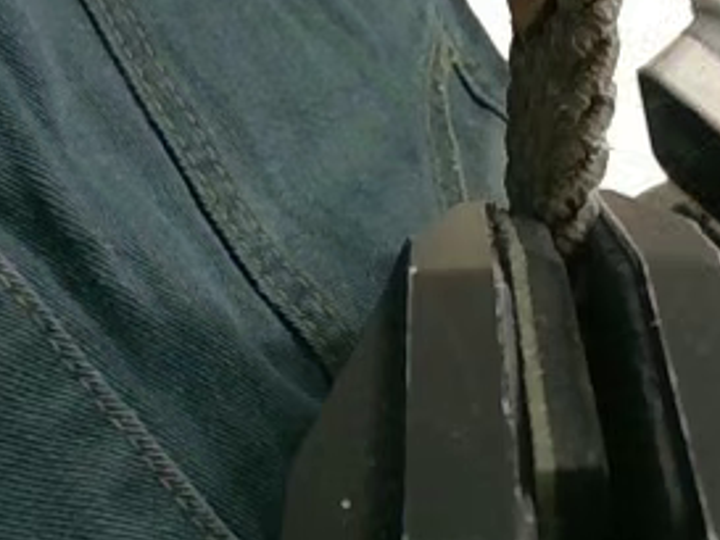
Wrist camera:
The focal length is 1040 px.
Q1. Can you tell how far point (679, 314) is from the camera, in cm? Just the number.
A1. 6.8

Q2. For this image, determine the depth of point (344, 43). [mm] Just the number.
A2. 295

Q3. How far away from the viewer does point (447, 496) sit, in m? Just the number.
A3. 0.060

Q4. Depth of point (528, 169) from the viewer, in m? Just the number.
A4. 0.086

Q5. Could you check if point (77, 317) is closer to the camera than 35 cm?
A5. yes

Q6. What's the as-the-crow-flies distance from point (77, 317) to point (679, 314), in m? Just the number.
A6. 0.133

